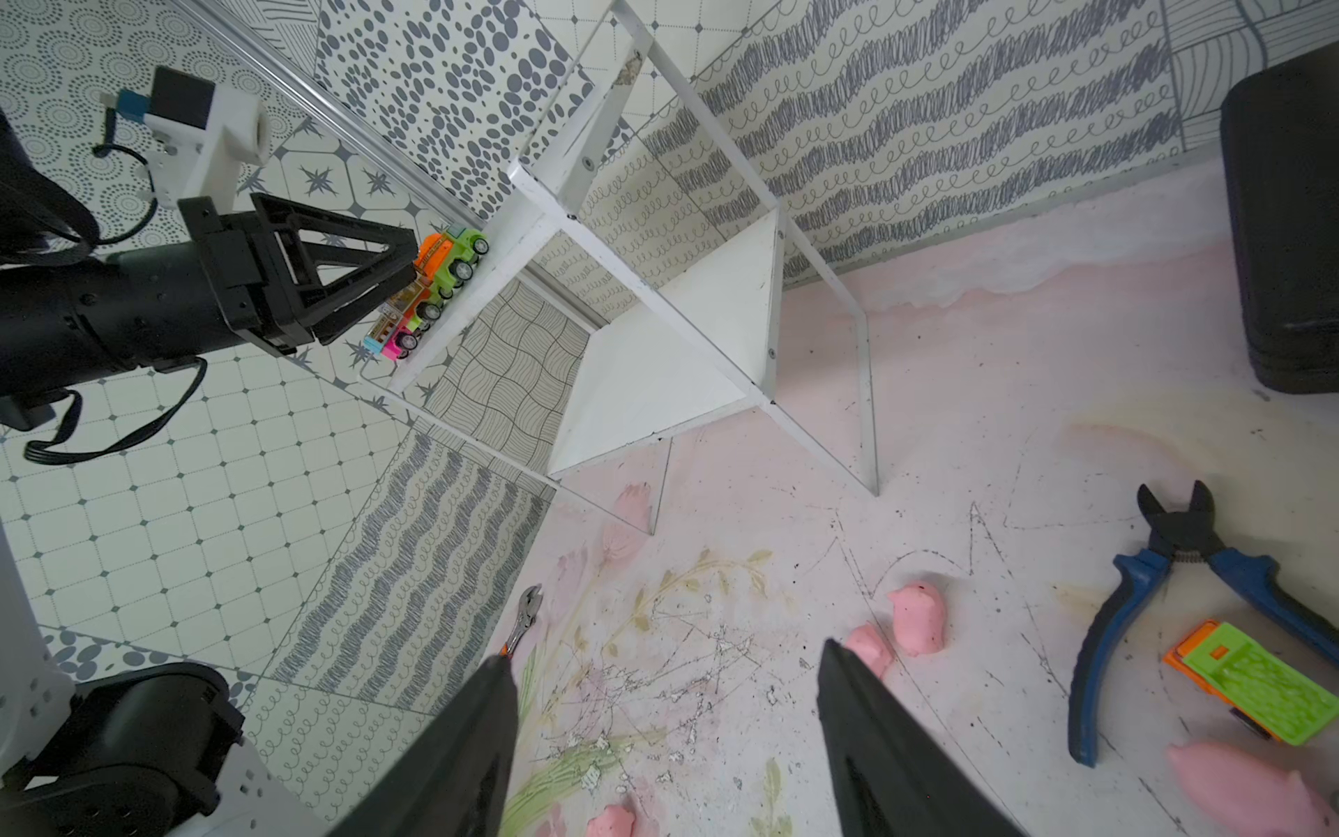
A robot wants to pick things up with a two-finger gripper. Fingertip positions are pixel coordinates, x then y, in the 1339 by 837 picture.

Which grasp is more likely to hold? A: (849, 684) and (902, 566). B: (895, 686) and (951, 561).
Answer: B

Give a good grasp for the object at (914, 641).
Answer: [[901, 666], [952, 582]]

